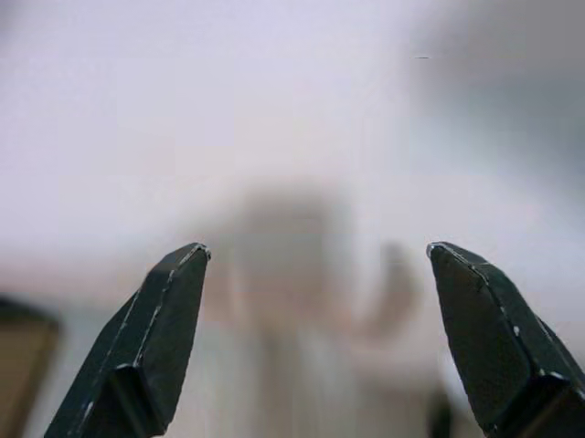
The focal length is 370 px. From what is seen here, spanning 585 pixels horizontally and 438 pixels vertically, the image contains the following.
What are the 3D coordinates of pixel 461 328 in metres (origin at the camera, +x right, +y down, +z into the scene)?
(0.040, 0.026, 0.090)

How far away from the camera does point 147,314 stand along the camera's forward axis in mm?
73

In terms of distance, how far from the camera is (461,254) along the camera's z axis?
0.316ft

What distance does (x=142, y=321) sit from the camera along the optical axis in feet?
0.236

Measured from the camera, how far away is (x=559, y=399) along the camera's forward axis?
0.211ft

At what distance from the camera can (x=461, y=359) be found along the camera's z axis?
89 millimetres

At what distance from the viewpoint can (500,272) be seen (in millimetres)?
84

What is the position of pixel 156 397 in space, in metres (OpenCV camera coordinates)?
(-0.027, 0.035, 0.072)

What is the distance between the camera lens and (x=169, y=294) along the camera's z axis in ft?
0.258

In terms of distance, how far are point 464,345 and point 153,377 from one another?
0.070 meters

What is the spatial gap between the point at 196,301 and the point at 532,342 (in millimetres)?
77

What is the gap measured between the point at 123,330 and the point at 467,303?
0.245 ft

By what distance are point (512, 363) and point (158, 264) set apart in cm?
7.8

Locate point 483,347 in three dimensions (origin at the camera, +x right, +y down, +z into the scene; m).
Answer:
(0.041, 0.028, 0.080)

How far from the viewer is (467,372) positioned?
3.36 inches

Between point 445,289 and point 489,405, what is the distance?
0.100ft

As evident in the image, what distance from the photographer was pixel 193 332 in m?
0.096
